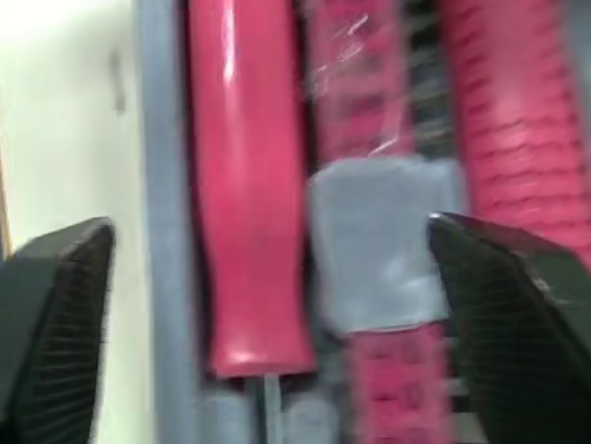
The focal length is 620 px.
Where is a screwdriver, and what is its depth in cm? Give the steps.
Position in the image: (242, 43)
Edge pixels: (203, 242), (302, 236)
Size in pixels = √((302 - 203)² + (242 - 236)²) = 99 px
Real size ≈ 1.8 cm
Depth = focal length · real size / size in pixels = 620 · 1.8 / 99 = 11.3 cm
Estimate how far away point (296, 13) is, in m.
0.122
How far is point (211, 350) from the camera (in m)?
0.115
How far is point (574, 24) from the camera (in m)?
0.119
